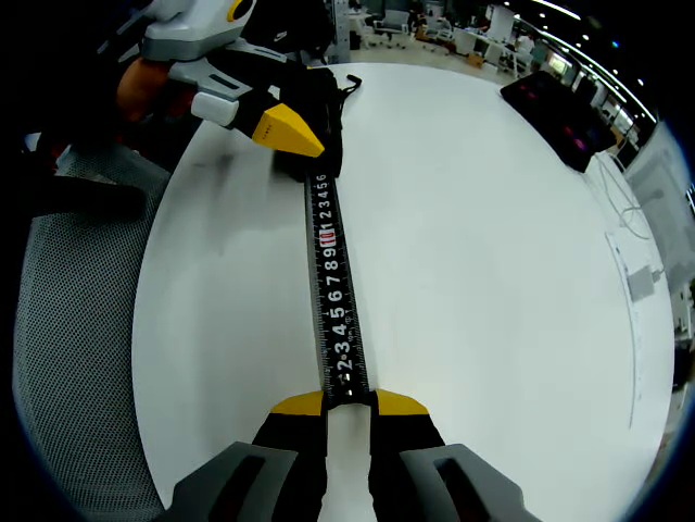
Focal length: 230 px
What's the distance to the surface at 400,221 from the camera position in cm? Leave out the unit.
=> 16.5
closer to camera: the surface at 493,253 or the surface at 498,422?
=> surface at 498,422
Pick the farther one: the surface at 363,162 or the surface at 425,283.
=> surface at 363,162
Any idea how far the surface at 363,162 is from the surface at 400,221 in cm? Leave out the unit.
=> 7.0
